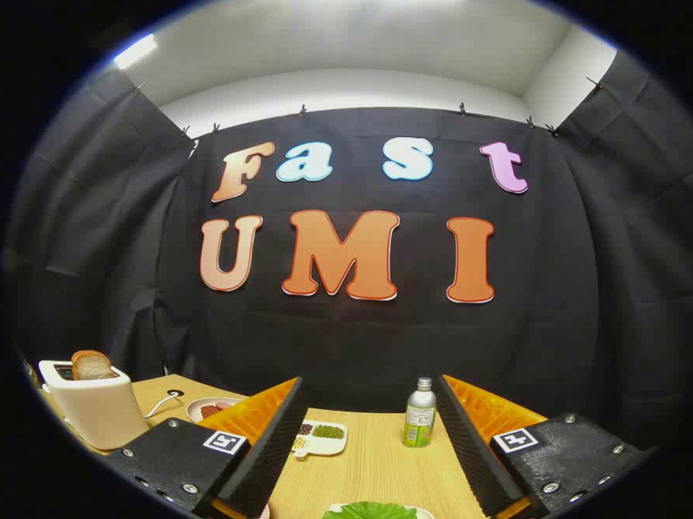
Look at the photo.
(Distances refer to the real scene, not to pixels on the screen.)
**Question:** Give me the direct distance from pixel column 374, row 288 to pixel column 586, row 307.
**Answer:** 79.8 centimetres

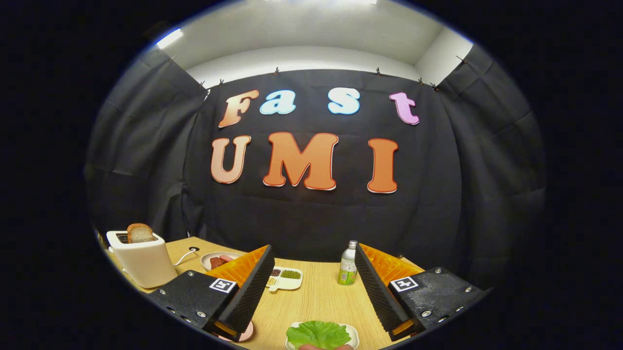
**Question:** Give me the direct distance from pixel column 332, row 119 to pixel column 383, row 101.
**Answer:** 36.7 centimetres

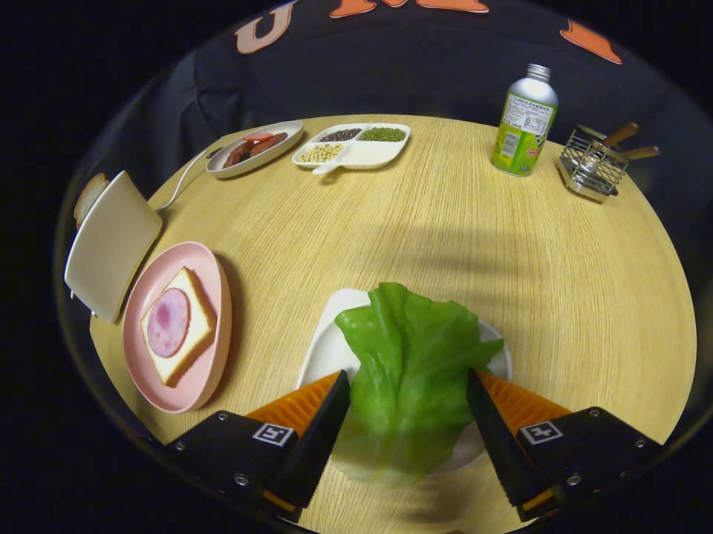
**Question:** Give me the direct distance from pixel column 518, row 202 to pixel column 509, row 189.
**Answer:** 2.6 centimetres

